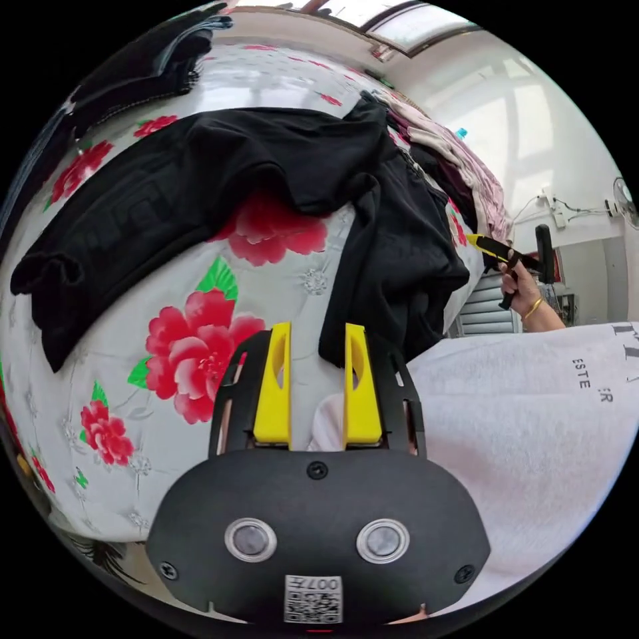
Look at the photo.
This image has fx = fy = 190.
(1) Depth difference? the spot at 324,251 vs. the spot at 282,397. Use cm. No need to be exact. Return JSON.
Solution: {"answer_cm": 16}
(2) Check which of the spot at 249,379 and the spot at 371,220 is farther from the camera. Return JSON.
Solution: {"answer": "spot at 371,220"}
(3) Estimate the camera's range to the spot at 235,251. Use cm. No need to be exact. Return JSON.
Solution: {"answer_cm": 18}
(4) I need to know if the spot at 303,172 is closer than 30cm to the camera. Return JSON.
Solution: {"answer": true}
